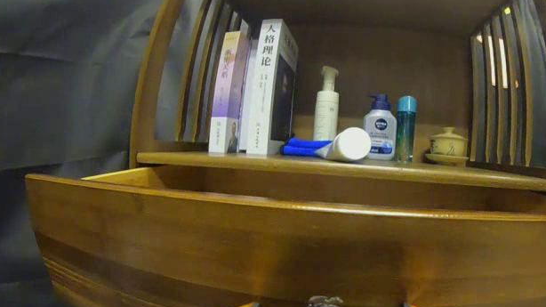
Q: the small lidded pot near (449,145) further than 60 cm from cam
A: No.
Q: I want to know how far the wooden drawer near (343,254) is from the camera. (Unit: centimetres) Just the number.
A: 12.2
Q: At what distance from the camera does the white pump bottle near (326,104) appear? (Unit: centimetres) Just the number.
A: 52.3
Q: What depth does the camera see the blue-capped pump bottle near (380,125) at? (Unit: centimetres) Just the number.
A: 49.0
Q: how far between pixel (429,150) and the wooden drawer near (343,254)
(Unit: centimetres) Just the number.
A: 52.9
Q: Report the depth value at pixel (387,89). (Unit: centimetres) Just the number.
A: 59.0
